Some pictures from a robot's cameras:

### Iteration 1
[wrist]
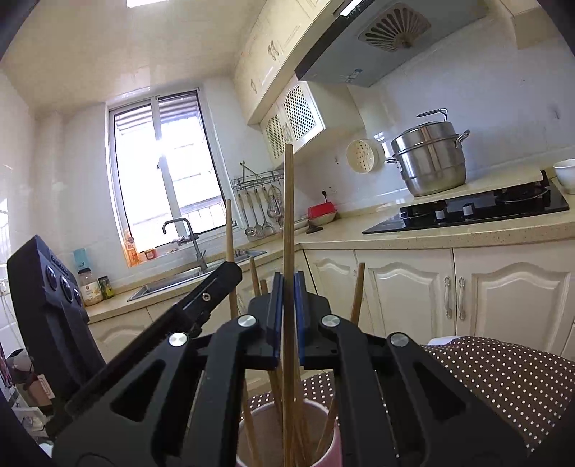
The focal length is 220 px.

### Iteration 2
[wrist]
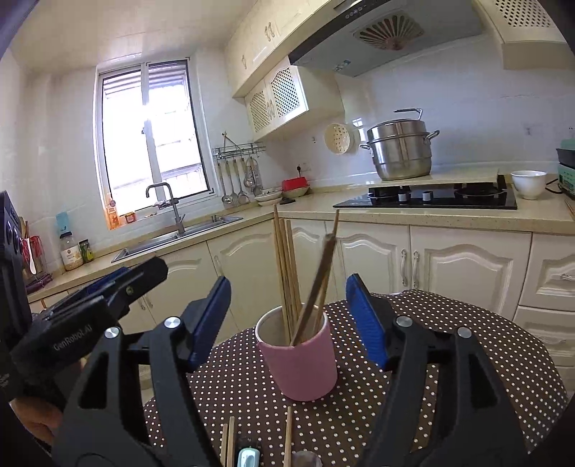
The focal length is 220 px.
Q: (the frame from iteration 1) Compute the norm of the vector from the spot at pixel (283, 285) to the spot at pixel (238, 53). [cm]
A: 192.9
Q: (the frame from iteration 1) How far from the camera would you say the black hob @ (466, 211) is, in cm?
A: 46.4
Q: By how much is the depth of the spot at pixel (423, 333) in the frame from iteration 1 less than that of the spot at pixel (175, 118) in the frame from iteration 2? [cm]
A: 90.9
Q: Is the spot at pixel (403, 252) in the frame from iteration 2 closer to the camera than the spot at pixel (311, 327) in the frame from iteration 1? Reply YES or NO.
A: NO
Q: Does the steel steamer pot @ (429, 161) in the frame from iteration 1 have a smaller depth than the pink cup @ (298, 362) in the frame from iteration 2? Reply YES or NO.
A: NO
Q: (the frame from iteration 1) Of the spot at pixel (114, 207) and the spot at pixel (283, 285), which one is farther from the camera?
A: spot at pixel (114, 207)
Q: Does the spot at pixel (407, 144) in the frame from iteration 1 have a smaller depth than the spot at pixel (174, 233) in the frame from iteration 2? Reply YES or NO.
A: YES
